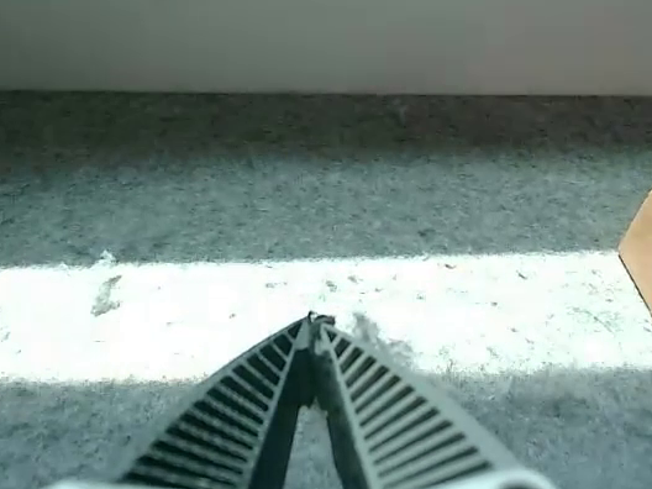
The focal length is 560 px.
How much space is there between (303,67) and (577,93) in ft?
0.80

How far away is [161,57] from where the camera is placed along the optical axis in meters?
0.44

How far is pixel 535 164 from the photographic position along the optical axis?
0.41m

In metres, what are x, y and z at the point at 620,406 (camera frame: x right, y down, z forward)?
(0.139, 0.077, 0.260)

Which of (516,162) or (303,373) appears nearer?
(303,373)

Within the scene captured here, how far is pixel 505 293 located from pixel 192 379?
0.569 ft

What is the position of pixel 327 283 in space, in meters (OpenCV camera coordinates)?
(0.001, 0.022, 0.309)

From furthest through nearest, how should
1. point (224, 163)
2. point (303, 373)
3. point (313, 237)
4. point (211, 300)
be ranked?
1. point (224, 163)
2. point (313, 237)
3. point (211, 300)
4. point (303, 373)

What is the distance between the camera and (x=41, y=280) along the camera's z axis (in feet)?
0.99

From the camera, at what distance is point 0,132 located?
401 mm

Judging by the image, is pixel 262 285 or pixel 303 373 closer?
pixel 303 373

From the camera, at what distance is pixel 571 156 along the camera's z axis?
416mm

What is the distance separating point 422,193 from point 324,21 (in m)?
0.16

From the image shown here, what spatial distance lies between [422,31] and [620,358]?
28.4 cm

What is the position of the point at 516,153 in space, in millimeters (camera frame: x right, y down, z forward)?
(143, -68, 414)

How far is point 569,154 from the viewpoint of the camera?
0.42 m

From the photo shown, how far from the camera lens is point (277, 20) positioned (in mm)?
423

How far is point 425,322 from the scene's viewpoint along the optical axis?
291mm

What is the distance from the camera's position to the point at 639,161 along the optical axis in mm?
415

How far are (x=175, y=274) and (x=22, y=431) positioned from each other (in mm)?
103

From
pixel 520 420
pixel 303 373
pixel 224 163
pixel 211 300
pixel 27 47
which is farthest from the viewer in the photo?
pixel 27 47

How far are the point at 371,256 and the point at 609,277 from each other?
141mm

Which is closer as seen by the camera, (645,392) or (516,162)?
(645,392)
